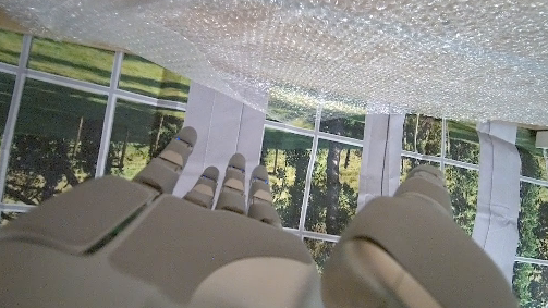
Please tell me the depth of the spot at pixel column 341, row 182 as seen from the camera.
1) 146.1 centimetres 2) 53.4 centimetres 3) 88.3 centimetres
2
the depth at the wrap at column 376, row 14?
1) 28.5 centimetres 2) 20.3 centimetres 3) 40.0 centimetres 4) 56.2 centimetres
2
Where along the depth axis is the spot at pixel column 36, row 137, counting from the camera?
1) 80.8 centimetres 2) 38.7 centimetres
2
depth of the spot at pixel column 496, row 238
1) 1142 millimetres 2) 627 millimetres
2
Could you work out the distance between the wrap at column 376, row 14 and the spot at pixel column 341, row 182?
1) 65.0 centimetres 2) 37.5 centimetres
2
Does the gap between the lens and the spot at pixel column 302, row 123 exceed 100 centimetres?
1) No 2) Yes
1
